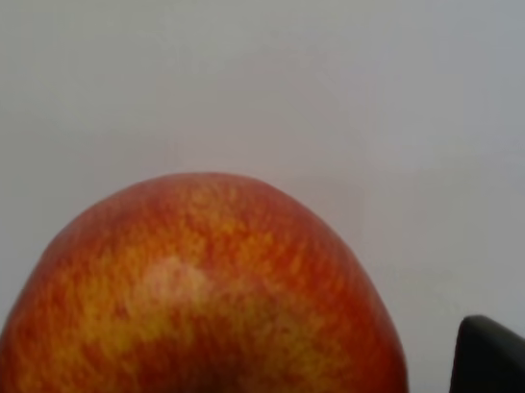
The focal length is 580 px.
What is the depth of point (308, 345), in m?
0.092
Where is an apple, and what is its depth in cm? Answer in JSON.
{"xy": [196, 292], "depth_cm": 9.0}
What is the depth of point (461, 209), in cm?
14.9
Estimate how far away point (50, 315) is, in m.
0.092
